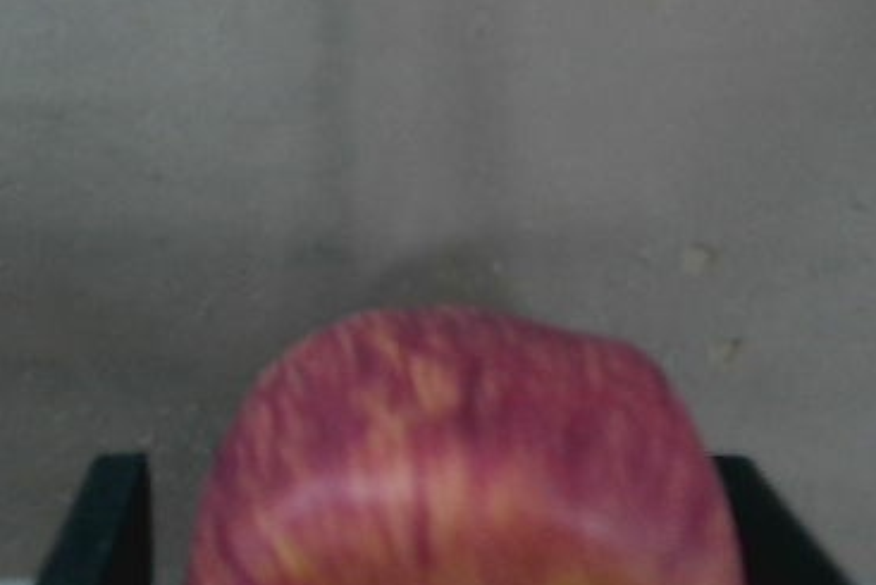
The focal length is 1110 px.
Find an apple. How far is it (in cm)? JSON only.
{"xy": [464, 514], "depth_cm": 10.0}
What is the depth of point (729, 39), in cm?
15.1
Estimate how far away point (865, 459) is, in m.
0.156
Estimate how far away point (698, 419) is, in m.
0.157
